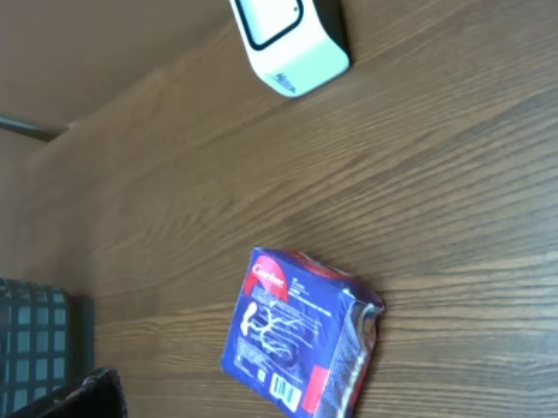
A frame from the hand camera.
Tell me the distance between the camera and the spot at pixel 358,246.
16.2 inches

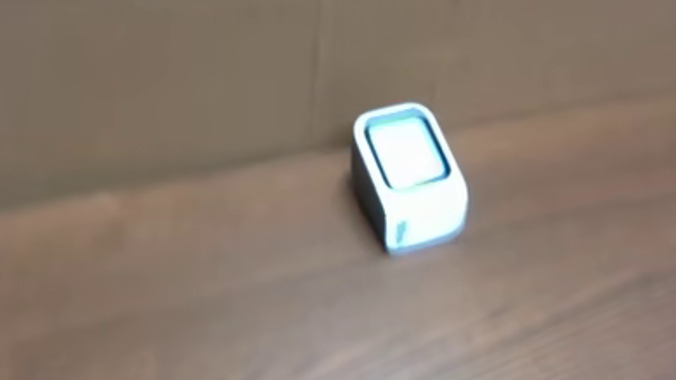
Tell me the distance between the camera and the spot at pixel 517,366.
19.5 inches

